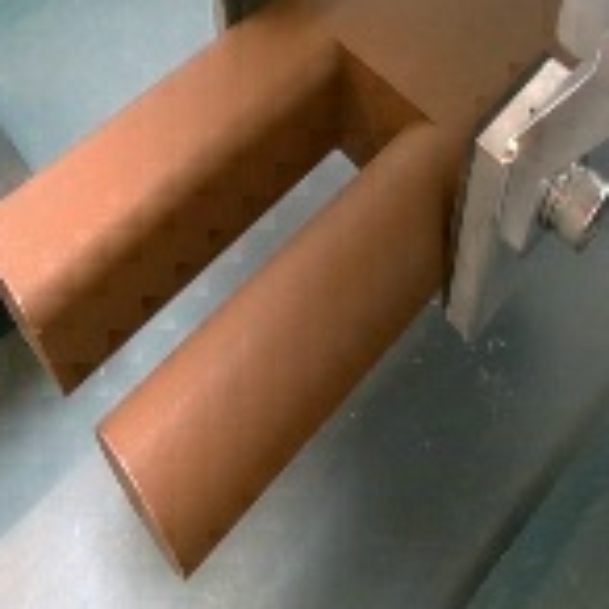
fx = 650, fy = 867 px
1. How distant is pixel x=60, y=444 from pixel x=93, y=456, in metres? Number only.
0.011
2. What's the distance from my viewpoint to pixel x=93, y=456, in metres? Number only.
0.181
3. Let me check the distance from pixel x=448, y=273 to pixel x=260, y=47. Answer in metres. Number only.
0.056
4. Could you estimate how far pixel x=331, y=435 is from the camera, in metres? Number only.
0.179
5. How far away from the viewer does pixel x=60, y=444 sit, in metres? Number only.
0.184
6. Distance of pixel x=198, y=415 relative to pixel x=331, y=435, in metres? Number only.
0.079
